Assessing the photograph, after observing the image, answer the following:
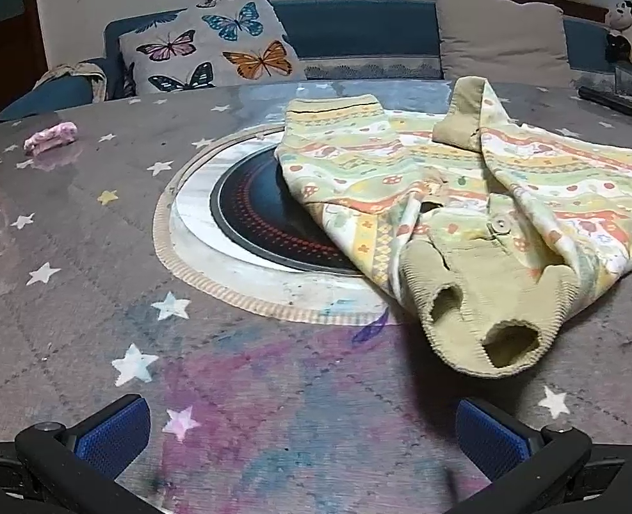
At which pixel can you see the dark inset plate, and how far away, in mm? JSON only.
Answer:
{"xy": [256, 213], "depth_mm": 330}

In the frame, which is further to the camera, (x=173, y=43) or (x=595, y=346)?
(x=173, y=43)

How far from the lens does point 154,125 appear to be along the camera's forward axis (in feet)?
1.66

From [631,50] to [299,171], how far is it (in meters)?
2.21

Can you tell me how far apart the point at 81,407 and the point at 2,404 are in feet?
0.15

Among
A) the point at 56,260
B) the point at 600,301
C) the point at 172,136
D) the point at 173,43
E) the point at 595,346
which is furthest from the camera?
the point at 173,43

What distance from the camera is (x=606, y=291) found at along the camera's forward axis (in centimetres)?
23.6

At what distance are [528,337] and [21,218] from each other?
1.228 feet

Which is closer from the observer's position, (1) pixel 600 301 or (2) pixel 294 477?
(2) pixel 294 477

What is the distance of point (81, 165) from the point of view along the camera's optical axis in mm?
422

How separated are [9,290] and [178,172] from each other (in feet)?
0.58

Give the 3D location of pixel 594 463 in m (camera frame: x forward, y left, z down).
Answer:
(0.080, -0.059, 0.042)

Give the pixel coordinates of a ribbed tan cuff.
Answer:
[486,328]

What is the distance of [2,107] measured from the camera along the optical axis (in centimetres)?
208.7

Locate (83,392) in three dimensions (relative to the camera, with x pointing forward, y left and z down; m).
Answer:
(0.190, 0.106, 0.061)

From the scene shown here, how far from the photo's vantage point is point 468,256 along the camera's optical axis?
0.812 feet

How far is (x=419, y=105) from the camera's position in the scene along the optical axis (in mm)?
531

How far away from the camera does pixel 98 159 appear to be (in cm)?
43.2

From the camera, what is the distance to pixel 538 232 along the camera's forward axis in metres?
0.25
